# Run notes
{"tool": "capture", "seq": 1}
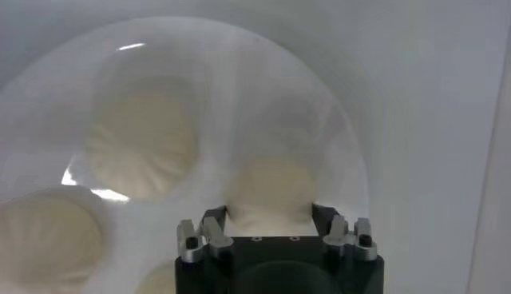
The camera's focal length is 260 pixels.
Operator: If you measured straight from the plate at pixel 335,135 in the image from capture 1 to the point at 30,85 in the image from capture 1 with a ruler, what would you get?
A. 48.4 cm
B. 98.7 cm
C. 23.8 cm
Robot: C
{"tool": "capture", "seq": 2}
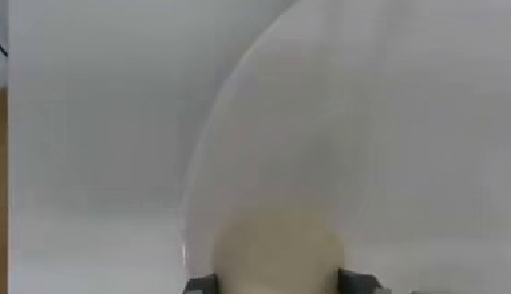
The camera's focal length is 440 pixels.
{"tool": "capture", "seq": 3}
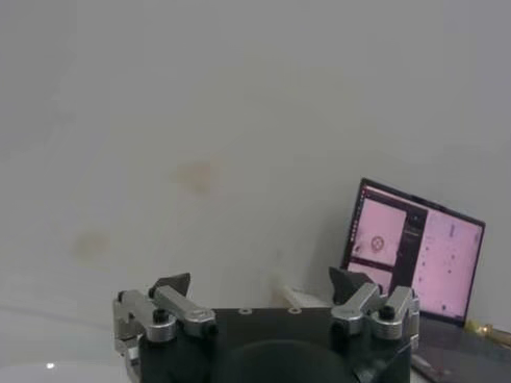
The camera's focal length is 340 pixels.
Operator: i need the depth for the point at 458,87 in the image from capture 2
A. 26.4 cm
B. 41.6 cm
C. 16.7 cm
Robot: A
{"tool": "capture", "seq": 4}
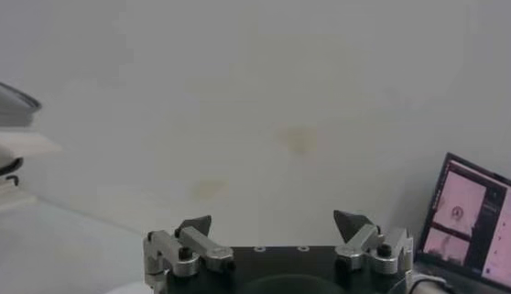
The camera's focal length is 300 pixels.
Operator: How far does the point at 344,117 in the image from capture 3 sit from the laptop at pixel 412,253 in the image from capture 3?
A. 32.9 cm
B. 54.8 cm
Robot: A
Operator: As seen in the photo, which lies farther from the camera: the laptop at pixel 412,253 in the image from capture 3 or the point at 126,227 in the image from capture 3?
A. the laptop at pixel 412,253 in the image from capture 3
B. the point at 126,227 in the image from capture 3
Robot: A
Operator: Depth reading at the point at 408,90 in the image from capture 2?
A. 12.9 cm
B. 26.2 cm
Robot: B
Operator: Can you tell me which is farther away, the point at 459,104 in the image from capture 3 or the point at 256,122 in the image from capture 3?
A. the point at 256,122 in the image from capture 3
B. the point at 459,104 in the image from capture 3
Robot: B
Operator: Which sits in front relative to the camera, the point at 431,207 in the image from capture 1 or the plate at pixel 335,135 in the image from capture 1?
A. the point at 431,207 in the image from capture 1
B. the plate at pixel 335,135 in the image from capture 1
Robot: B
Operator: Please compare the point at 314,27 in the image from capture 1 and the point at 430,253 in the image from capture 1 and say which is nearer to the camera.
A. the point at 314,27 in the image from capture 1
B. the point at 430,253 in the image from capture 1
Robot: A
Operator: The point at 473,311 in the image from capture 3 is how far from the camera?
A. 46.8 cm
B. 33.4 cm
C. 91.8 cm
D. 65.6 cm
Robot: C
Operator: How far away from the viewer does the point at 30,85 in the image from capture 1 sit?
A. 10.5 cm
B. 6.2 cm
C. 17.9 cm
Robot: C
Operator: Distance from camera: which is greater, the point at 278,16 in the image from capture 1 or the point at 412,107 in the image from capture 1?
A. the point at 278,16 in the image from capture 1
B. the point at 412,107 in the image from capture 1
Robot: B
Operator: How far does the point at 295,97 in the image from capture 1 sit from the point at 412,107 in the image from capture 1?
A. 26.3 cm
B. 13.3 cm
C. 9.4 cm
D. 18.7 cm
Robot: B
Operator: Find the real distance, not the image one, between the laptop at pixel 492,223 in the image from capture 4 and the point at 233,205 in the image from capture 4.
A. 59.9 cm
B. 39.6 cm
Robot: A
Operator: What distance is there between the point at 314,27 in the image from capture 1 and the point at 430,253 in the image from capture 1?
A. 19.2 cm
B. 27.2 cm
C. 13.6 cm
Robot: B
